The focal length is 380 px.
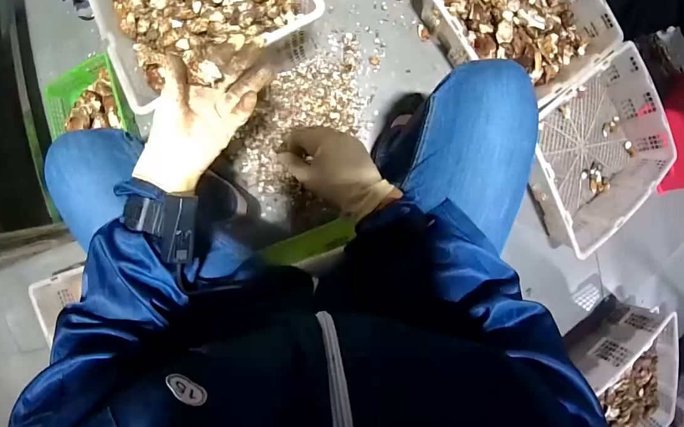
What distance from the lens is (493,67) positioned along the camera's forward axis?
0.383m

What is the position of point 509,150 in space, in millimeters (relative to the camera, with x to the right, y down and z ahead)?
(183, -61, 382)

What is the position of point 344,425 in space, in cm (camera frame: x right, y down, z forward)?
(0.7, 12.4, 19.9)

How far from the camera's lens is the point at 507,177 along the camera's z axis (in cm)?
39.2

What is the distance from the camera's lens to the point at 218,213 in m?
0.701

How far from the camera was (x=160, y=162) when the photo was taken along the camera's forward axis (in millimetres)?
359

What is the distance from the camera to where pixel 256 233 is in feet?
2.738

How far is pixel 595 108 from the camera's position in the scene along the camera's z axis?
0.866m

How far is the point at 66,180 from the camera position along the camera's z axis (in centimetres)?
37.3

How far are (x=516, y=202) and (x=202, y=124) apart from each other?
35.5 centimetres

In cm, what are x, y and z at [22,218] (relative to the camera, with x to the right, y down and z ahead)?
(-91.3, 5.0, 83.0)

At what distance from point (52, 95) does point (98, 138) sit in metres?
0.560

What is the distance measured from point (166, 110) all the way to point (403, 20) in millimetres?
690

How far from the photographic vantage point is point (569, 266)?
88.5cm

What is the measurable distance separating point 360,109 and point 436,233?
1.737 ft

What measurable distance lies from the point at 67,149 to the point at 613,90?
125.3cm

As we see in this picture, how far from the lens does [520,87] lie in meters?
0.374
